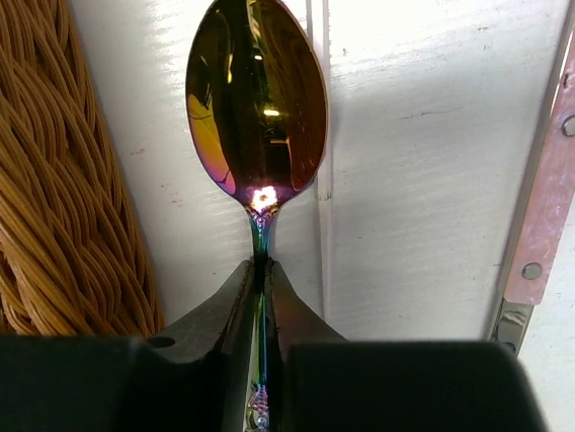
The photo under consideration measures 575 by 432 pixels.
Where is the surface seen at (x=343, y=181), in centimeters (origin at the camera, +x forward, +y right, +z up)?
(13.5, 1.9, 1.2)

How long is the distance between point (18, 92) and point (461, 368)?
10.8cm

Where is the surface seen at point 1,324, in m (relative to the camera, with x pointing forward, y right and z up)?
(0.152, -0.114, -0.043)

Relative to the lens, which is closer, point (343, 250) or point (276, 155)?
point (276, 155)

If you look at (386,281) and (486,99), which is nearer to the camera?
(486,99)

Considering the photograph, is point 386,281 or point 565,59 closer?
point 565,59

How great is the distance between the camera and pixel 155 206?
14.3 centimetres

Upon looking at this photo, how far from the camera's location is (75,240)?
0.10 metres

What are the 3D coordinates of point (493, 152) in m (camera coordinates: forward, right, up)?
(0.128, 0.066, 0.020)

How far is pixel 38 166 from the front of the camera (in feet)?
0.31

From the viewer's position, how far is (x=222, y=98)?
4.48 inches

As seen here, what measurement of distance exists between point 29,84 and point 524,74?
0.14 m

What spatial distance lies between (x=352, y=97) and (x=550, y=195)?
0.226ft

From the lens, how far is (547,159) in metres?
0.12

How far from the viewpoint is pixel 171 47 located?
0.413 feet

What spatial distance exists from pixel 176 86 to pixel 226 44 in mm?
29

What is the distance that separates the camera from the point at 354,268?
0.14m

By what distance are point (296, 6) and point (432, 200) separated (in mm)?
75

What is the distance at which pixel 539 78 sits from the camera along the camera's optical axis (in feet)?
0.39

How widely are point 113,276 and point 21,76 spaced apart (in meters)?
0.06

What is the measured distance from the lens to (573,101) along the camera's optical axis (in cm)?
11.7
